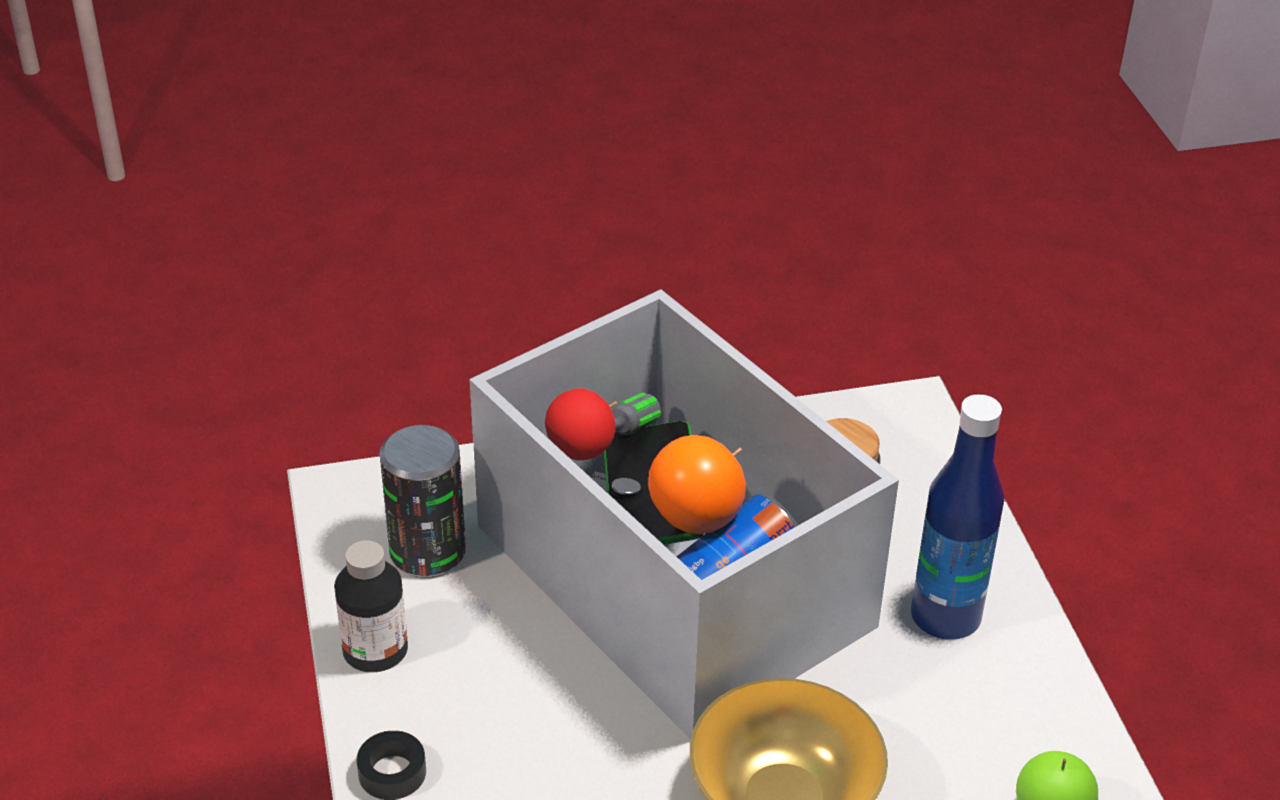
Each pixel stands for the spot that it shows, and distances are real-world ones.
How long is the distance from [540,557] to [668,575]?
0.206 meters

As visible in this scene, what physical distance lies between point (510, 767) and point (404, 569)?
0.746ft

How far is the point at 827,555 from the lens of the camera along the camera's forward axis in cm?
152.4

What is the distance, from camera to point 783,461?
5.379 ft

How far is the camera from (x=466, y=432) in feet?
8.958

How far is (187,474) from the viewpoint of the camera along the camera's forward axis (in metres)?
2.659

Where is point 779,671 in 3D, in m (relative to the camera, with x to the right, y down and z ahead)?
(0.112, 0.218, 1.576)

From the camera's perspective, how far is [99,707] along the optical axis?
2353 millimetres

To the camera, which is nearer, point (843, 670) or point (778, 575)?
point (778, 575)

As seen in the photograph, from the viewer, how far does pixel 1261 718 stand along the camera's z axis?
7.761 ft

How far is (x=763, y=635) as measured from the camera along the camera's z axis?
1.529m

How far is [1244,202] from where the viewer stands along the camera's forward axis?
317.1cm

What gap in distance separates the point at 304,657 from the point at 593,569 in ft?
3.104

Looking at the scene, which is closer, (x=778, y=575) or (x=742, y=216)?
(x=778, y=575)

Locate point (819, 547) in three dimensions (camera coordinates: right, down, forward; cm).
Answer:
(13.8, 11.3, 150.9)

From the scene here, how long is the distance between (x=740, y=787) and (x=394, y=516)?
36.9 centimetres

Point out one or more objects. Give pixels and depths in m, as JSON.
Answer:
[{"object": "can", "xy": [423, 500], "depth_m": 1.614}]

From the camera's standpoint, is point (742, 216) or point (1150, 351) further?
point (742, 216)
